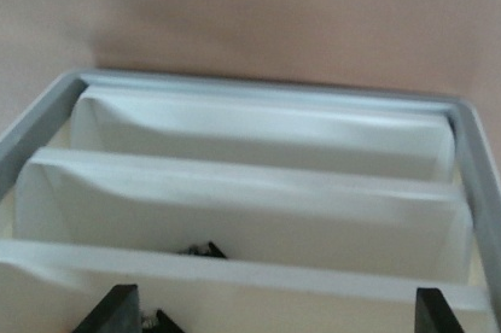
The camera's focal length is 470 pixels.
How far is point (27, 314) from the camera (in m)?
0.241
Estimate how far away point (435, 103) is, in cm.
31.3
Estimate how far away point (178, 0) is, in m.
0.298
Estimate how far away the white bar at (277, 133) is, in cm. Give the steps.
Real size ~ 25.3 cm
Endpoints: (72, 115), (454, 149)
Size in the image = sqrt((454 - 72)**2 + (149 - 115)**2) = 384 px
Depth = focal length * real size / size in the image = 470 * 25.3 / 384 = 31.0 cm
